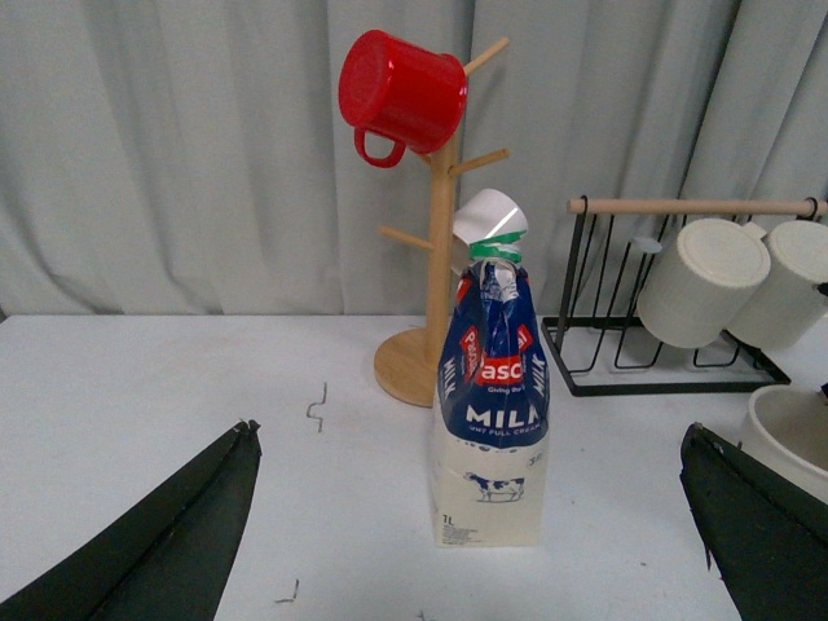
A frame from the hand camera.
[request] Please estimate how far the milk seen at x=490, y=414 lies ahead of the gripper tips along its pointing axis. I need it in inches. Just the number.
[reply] 5.9
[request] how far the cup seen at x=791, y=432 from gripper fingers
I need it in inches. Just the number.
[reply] 16.5
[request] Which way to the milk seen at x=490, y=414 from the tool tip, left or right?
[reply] right
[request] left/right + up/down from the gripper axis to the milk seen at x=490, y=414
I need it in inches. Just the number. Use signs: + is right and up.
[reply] [1.4, -4.9]
